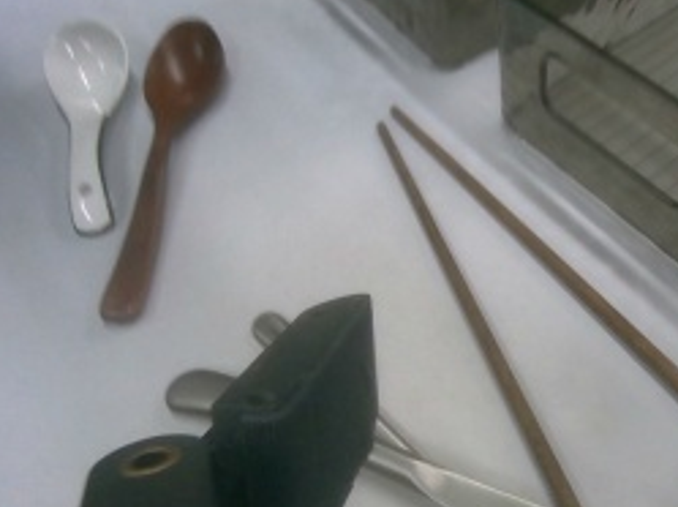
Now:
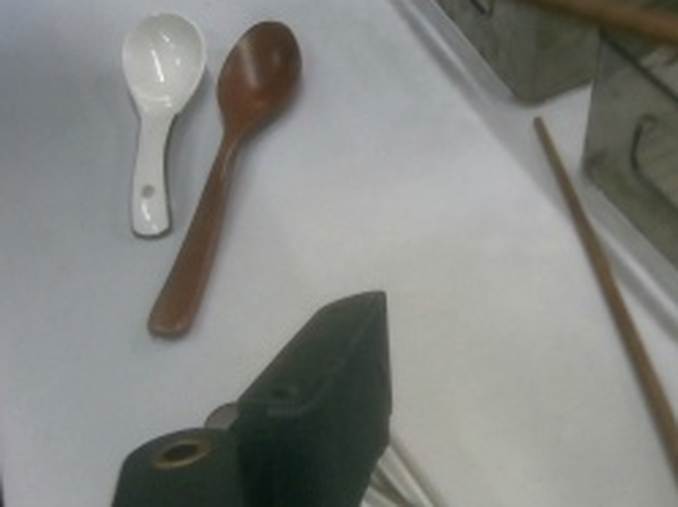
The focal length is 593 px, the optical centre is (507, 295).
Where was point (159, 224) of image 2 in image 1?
[100, 220]
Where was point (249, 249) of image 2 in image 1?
[192, 232]
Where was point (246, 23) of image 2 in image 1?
[166, 23]
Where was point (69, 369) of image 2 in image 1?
[26, 364]
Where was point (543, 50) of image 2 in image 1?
[452, 12]
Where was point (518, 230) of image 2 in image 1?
[449, 183]
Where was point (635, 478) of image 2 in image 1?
[580, 388]
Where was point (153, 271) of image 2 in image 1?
[99, 263]
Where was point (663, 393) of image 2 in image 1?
[598, 310]
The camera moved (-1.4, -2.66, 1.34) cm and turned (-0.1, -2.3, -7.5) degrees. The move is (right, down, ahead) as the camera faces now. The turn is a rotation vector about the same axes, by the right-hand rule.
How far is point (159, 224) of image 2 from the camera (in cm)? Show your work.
In image 1: (100, 220)
Lens distortion: small
Corrected for the turn = (100, 220) rotated by (0.1, 2.3, 7.5) degrees = (147, 171)
Disparity in y = 171 - 224 = -53 px
Pixels from centre = 171 - 295 = -124 px
Depth = (focal length * move down - pixels from centre * move ahead) / disparity = (593 * (-2.66) - (-124) * 1.34) / (-53) = (-1577.38 - (-166.16)) / (-53) = -1411.22 / (-53) = 26.6 cm
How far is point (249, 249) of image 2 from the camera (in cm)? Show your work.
In image 1: (192, 232)
Lens distortion: small
Corrected for the turn = (192, 232) rotated by (0.1, 2.3, 7.5) degrees = (232, 194)
Disparity in y = 194 - 249 = -55 px
Pixels from centre = 194 - 295 = -101 px
Depth = (focal length * move down - pixels from centre * move ahead) / disparity = (593 * (-2.66) - (-101) * 1.34) / (-55) = (-1577.38 - (-135.34)) / (-55) = -1442.04 / (-55) = 26.2 cm
